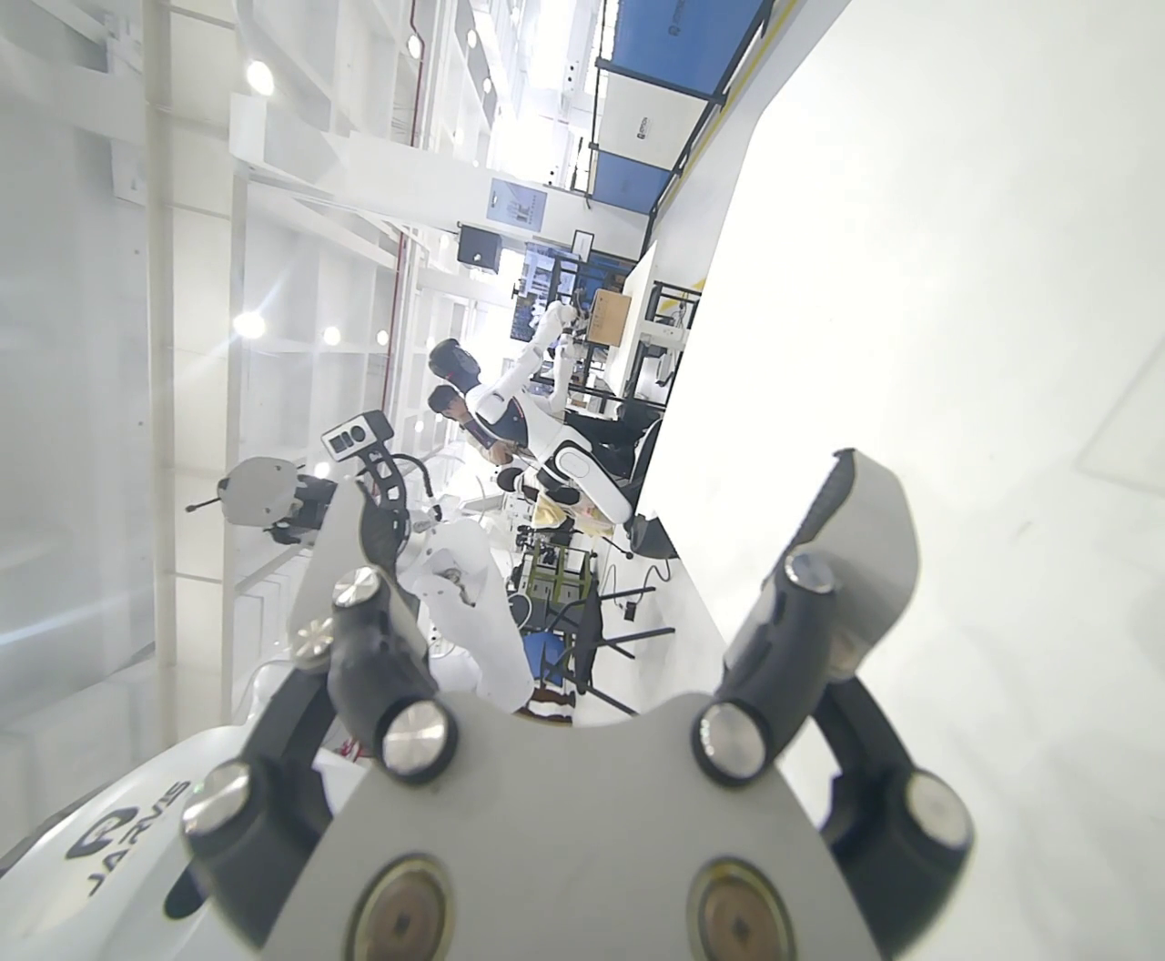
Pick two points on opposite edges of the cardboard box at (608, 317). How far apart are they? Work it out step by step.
Physical span: about 23.1 cm
Endpoints: (602, 344), (614, 292)
Apparent span = sqrt((614 - 602)^2 + (344 - 292)^2) = 53 px
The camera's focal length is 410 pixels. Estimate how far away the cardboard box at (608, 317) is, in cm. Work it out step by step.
Depth = focal length * physical span / apparent span = 410 * 23.1 / 53 = 178.7 cm
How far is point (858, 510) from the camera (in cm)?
7.8
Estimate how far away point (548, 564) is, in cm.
436.6
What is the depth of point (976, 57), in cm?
23.0
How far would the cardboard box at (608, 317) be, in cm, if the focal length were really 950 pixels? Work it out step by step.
Depth = focal length * physical span / apparent span = 950 * 23.1 / 53 = 414.1 cm
